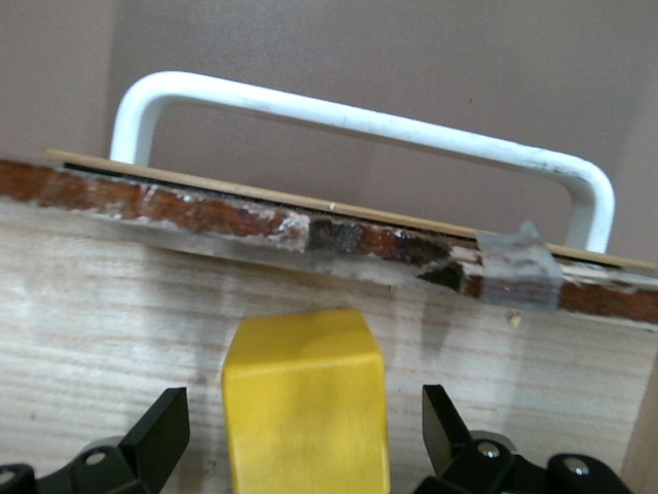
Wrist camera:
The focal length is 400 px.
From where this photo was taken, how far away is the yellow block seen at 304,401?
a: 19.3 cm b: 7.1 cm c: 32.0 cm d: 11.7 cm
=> d: 11.7 cm
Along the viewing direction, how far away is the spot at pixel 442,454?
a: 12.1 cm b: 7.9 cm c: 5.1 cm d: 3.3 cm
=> a: 12.1 cm
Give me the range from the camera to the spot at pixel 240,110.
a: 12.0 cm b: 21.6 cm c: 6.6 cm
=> a: 12.0 cm
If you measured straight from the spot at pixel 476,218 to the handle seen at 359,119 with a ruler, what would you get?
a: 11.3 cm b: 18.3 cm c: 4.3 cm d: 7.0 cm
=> b: 18.3 cm
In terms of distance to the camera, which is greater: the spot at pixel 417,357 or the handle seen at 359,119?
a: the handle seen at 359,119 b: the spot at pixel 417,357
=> b: the spot at pixel 417,357
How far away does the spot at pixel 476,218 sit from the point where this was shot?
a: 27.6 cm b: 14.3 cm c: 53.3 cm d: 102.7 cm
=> a: 27.6 cm
